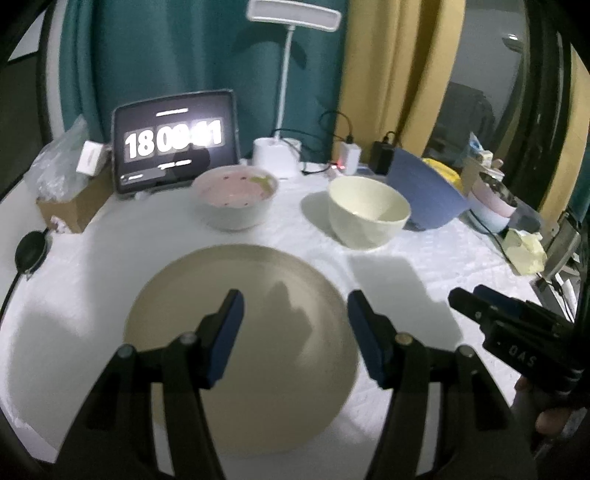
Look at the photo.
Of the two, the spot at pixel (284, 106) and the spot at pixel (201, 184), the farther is the spot at pixel (284, 106).
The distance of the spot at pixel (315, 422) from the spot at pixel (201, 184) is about 317 mm.
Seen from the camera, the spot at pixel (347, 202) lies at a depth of 340 mm.
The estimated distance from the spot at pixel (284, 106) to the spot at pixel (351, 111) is 142 mm.
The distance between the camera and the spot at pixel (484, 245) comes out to 340 mm.
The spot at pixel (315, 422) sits 134 mm from the camera.
